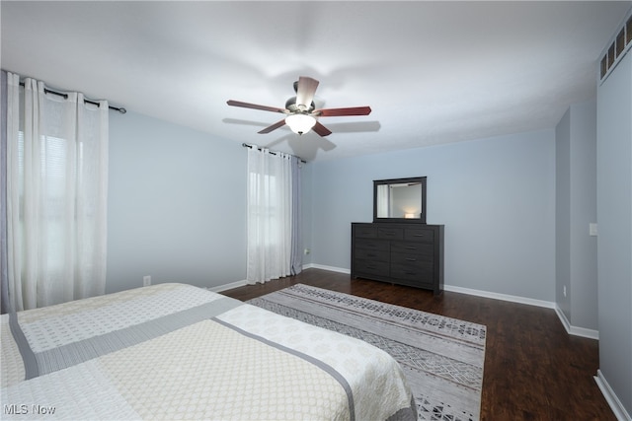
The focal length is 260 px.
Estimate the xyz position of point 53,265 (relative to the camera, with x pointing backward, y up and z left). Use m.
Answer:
(-2.38, -0.51, 2.42)

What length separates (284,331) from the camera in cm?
132

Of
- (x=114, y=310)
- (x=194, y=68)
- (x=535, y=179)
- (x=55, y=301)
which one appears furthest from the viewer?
(x=535, y=179)

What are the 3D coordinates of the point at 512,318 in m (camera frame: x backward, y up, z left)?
(-2.91, -1.22, -2.20)

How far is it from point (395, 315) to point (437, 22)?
270 cm

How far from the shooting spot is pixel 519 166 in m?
3.50

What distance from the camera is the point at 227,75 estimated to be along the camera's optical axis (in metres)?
2.10

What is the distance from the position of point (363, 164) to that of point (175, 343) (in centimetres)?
428

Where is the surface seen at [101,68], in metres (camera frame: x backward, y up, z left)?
(-2.05, 1.13, 1.70)

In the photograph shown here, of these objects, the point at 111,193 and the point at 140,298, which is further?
the point at 111,193

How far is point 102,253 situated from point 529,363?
3.97 metres

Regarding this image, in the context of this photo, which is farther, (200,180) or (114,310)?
(200,180)

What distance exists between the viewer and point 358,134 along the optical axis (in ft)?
11.9

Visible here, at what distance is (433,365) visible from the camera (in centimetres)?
201

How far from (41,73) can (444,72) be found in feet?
10.7

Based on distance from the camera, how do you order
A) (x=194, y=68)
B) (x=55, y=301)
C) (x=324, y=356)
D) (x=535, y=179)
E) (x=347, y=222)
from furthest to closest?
(x=347, y=222) > (x=535, y=179) > (x=55, y=301) > (x=194, y=68) > (x=324, y=356)

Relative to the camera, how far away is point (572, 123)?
8.45ft

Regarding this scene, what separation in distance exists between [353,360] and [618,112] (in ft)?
6.99

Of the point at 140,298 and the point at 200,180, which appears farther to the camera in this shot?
the point at 200,180

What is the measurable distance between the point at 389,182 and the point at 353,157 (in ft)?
3.02

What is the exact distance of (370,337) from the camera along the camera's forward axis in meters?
2.42

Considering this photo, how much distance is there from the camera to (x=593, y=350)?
2219mm

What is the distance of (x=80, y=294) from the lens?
2.52 meters
